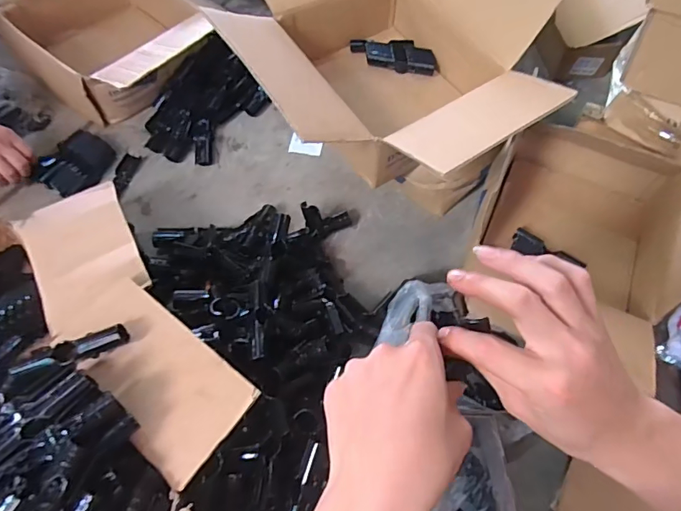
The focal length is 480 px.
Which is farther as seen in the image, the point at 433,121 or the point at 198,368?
the point at 433,121

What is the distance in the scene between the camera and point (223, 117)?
41.17 inches

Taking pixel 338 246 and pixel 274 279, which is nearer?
pixel 274 279

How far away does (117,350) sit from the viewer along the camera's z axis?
0.662 metres

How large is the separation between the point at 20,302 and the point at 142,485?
1.390ft

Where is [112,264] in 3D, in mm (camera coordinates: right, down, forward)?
(-322, 10, 731)

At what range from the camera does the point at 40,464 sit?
1.778 ft

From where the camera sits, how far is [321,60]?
929mm

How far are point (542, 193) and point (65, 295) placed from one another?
2.617 ft

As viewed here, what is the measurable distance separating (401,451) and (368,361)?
0.199ft

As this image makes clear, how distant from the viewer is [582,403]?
282 mm

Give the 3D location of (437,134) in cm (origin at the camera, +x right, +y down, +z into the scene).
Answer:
(14.2, -17.7, 68.7)

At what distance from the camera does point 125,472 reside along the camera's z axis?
24.24 inches

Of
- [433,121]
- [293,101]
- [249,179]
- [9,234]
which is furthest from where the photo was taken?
[249,179]

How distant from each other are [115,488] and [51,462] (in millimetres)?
76

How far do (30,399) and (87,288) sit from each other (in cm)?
15.6

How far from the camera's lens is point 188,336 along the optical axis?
67.2cm

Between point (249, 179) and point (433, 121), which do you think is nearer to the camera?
point (433, 121)

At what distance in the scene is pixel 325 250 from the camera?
88.8cm

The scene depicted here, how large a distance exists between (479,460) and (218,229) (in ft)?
1.879

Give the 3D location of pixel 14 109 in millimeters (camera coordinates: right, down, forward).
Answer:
(-651, -296, 1026)

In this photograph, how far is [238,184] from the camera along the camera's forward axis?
3.193 ft

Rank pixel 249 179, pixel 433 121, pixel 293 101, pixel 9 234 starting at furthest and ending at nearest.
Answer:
pixel 249 179, pixel 9 234, pixel 433 121, pixel 293 101
